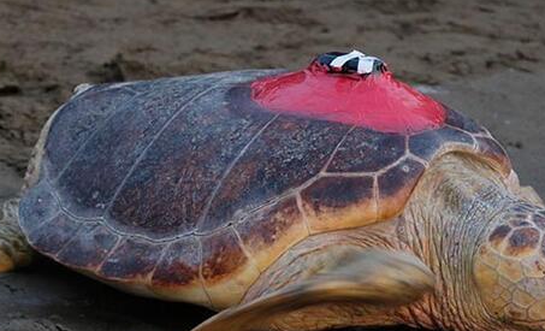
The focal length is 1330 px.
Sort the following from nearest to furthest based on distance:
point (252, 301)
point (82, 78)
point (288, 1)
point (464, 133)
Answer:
point (252, 301)
point (464, 133)
point (82, 78)
point (288, 1)

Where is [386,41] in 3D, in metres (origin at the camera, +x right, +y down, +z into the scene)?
(0.39, -0.43, 4.59)

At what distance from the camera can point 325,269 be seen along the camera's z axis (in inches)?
95.8

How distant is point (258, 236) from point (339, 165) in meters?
0.21

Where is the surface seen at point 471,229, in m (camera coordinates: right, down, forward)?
(0.38, 0.12, 2.55)

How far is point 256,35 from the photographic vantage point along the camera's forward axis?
4.60 m

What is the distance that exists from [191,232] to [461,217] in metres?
0.52

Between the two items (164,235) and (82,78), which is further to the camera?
(82,78)

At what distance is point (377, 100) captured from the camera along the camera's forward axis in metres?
2.69

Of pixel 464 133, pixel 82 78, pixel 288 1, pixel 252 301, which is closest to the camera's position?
pixel 252 301

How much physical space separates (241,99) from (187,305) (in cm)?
44

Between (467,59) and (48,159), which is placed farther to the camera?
(467,59)

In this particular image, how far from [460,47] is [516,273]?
7.16 feet

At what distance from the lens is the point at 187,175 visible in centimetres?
266

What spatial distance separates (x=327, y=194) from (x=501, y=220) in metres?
0.34

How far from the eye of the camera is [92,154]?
2.89 m

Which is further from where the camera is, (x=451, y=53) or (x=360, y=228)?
(x=451, y=53)

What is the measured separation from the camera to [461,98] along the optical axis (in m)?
4.13

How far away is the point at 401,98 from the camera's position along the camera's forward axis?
2.74m

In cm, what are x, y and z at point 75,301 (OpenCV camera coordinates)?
(-41, 28, 276)

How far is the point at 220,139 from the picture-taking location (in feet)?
8.83

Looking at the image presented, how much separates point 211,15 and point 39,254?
6.67 ft

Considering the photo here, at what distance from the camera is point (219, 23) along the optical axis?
4733mm
